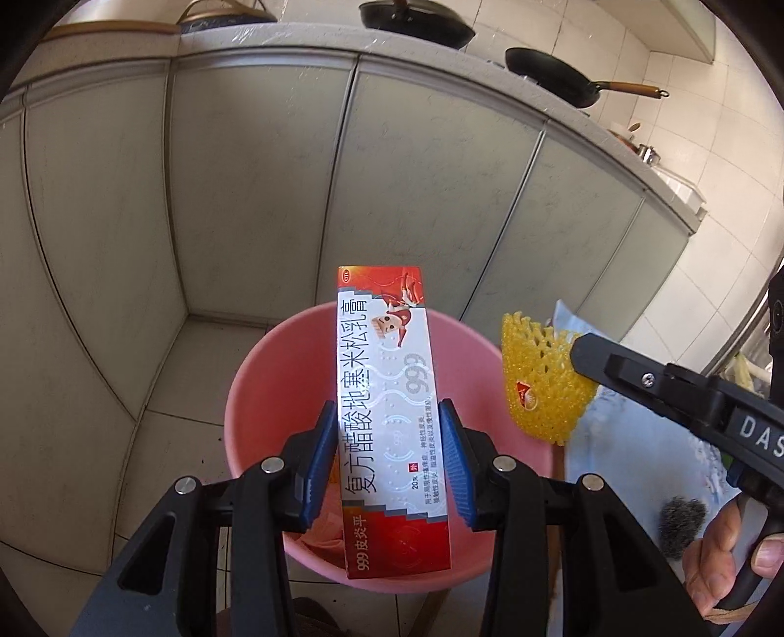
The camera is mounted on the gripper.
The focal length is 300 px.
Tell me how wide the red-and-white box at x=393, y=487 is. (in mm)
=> about 37 millimetres
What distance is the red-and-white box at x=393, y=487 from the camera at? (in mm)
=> about 100 millimetres
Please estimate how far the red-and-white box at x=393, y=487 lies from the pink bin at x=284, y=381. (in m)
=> about 0.150 metres
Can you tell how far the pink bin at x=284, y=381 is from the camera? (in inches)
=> about 8.8 inches
